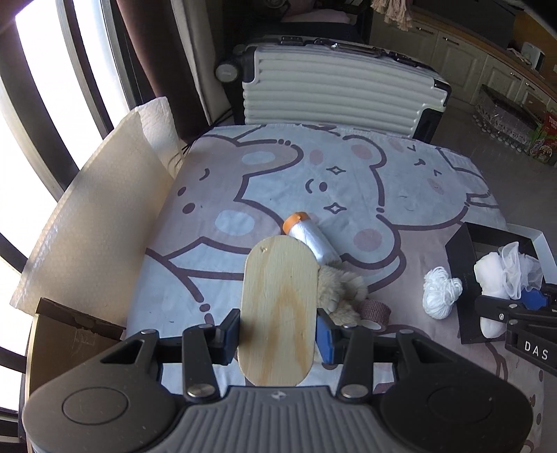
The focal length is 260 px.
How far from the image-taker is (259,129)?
53.6 centimetres

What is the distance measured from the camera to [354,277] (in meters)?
0.315

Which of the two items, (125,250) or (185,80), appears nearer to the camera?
(125,250)

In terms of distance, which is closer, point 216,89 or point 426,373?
point 426,373

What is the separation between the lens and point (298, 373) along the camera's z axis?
5.21 inches

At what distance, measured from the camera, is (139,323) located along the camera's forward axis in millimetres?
332

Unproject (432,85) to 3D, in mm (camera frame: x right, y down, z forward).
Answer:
(343, -380, 413)

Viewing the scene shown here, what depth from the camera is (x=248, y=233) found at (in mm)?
399

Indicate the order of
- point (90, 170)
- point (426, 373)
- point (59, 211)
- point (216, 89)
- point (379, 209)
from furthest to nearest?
point (216, 89) → point (379, 209) → point (90, 170) → point (59, 211) → point (426, 373)

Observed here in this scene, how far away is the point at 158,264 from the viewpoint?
38.2 cm

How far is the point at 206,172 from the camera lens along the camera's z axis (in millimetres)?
477

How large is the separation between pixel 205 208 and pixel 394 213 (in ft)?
1.074

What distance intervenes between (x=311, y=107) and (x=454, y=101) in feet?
4.122

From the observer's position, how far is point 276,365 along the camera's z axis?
5.23 inches

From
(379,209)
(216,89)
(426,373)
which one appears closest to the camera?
(426,373)

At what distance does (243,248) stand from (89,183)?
26.5 cm

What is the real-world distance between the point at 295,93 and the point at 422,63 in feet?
1.228

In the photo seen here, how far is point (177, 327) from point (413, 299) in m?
0.335

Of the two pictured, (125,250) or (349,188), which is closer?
(125,250)

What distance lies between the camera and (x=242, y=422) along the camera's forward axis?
0.165 ft

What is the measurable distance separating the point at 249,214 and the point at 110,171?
0.246m

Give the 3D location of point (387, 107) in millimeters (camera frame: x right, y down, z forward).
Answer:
(250, -338, 488)

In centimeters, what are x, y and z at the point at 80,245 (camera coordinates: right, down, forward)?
(-28.3, -1.5, 29.4)
